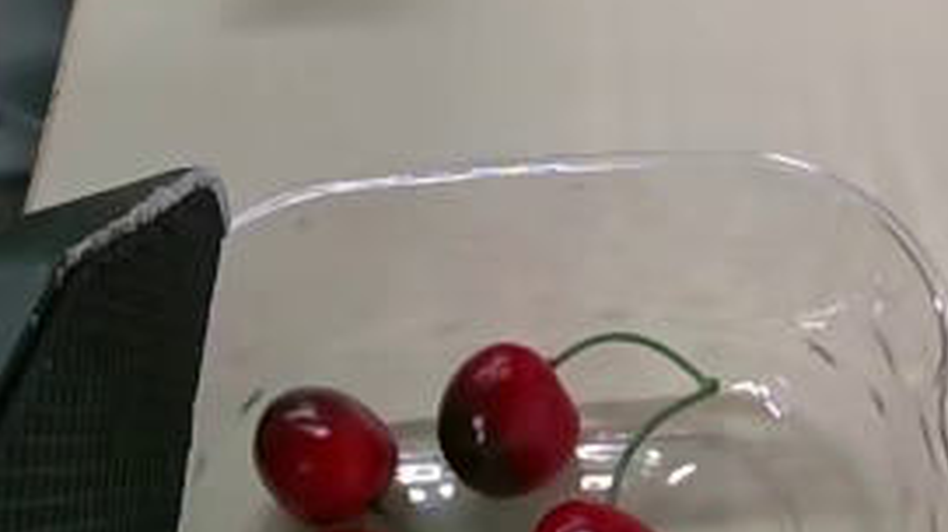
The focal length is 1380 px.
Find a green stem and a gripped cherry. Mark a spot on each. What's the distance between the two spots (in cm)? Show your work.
Green stem: pixel (708, 390), depth ≈ 30.8 cm
Gripped cherry: pixel (505, 407), depth ≈ 28.3 cm
Difference in the image plane ≈ 4.5 cm
Depth difference = 30.8 - 28.3 = 2.5 cm
Total distance = √(difference in the image plane² + depth difference²) = √(4.5² + 2.5²) = 5.1 cm
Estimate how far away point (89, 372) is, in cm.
7.5
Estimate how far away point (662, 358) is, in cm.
31.2
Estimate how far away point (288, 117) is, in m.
0.370
